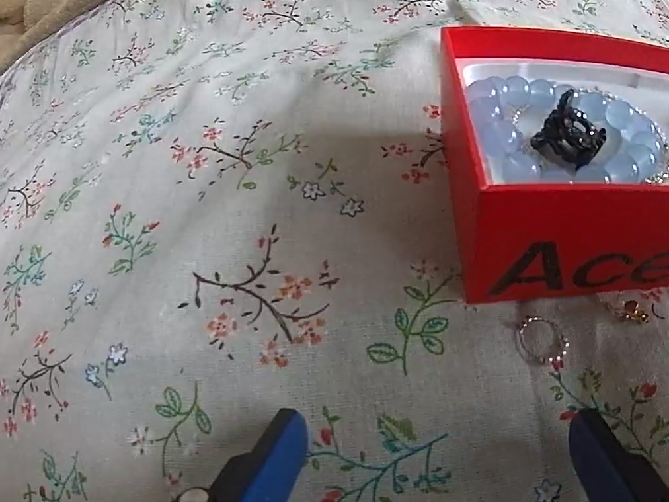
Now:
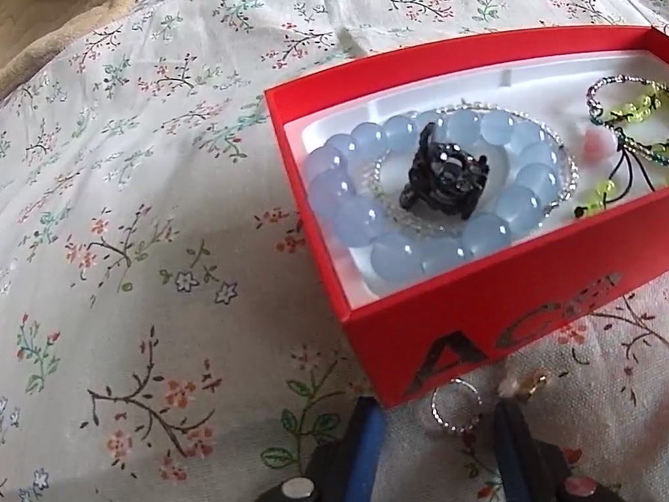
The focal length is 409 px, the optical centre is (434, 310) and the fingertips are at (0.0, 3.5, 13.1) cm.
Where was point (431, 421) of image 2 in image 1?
[527, 345]
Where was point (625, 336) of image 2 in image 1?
out of view
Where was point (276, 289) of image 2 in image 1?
[400, 211]
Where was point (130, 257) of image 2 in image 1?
[250, 162]
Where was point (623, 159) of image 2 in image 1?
out of view
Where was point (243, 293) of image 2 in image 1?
[369, 210]
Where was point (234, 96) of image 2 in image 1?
[348, 40]
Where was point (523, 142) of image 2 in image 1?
[636, 129]
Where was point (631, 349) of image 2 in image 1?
out of view
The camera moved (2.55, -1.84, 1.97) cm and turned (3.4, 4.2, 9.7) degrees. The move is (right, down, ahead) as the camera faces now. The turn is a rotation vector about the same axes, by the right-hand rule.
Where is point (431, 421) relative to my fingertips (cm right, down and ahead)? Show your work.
Match in image 1: (527, 345)
Lens distortion: small
With the camera's turn undone = (527, 345) rotated by (-3.4, -4.2, -9.7) degrees = (503, 355)
Parallax in x = 503 - 431 = 72 px
Pixels from centre = 503 - 434 = 69 px
Depth = (focal length * move right - pixels from centre * move ahead) / parallax = (409 * 2.55 - 69 * 1.97) / 72 = (1042.95 - 135.93) / 72 = 907.02 / 72 = 12.6 cm
Right of the camera = (x - centre x) * depth / focal length = (431 - 434) * 12.6 / 409 = -0.1 cm
Down from the camera = (y - centre y) * depth / focal length = (421 - 310) * 12.6 / 409 = 3.4 cm
Offset = (right, down, depth) - fingertips = (-0.1, 3.4, 12.6) - (0.0, 3.5, 13.1) = (-0.1, -0.1, -0.5) cm
Between the fingers? yes
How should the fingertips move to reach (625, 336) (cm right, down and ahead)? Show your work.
Match in image 1: out of view, so can't triangulate
Estimated depth ≈ 12.5 cm
Right of the camera ≈ 6.3 cm
Down from the camera ≈ 0.8 cm
Offset = (right, down, depth) - fingertips = (6.3, 0.8, 12.5) - (0.0, 3.5, 13.1) = (6.3, -2.7, -0.6) cm
Between the fingers? no
